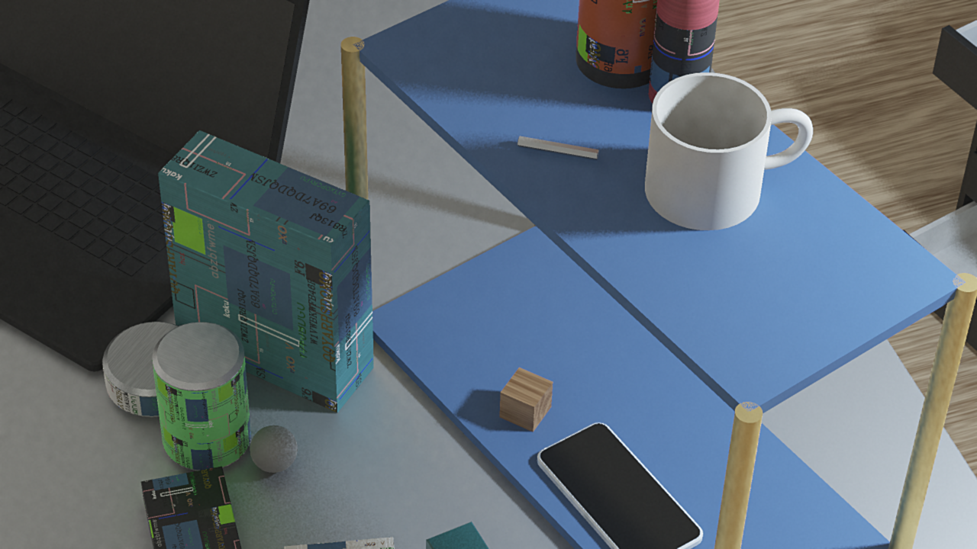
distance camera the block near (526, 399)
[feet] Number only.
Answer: 6.3
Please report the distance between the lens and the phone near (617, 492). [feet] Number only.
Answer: 6.2
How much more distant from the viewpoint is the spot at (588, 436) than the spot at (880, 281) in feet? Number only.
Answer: 1.0
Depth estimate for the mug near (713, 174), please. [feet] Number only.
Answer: 5.3
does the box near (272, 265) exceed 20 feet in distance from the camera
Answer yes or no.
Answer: No
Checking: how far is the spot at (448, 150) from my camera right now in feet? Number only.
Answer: 7.2
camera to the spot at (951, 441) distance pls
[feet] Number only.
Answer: 6.4
